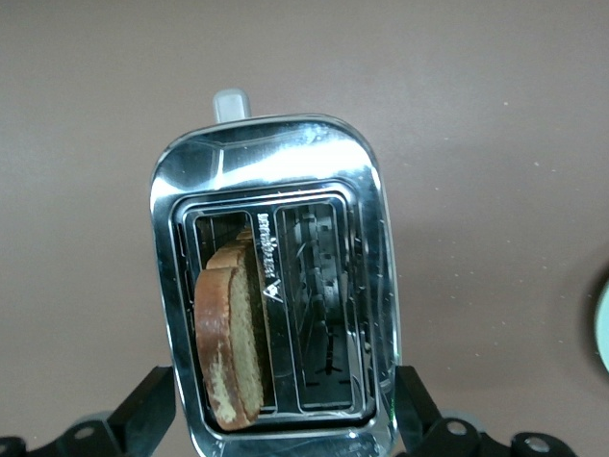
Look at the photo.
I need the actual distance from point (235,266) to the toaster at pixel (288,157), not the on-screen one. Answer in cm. around 7.2 cm
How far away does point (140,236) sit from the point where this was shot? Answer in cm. around 43.3 cm
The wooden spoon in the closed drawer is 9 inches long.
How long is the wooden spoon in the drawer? 9 inches
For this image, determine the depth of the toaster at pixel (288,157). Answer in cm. around 22.4 cm
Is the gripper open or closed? The gripper is open, with its two black fingers spread wide apart.
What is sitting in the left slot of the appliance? A slice of bread
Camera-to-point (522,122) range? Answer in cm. around 38.3 cm
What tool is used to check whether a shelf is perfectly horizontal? A spirit level
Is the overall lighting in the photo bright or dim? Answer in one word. Dim
